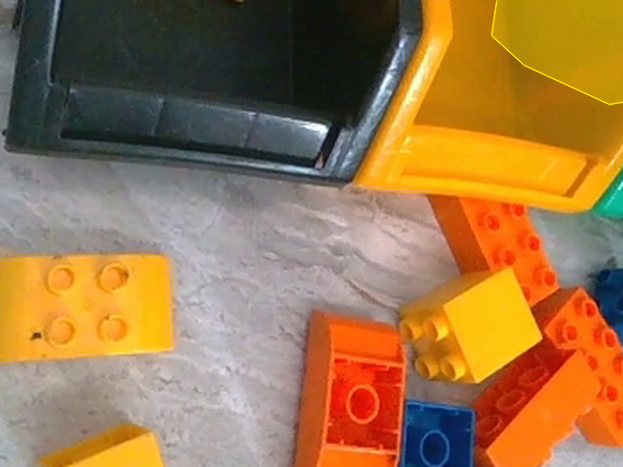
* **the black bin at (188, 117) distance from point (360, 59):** 6.3 centimeters
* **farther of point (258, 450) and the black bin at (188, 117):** Point (258, 450)
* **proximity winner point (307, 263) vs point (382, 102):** Point (382, 102)
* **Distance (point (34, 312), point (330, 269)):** 11.6 centimeters
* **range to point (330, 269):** 28.4 centimeters
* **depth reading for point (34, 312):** 21.3 centimeters
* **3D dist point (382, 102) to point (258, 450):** 13.0 centimeters
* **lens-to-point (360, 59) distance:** 24.1 centimeters
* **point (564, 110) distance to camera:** 31.6 centimeters
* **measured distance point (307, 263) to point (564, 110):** 13.9 centimeters
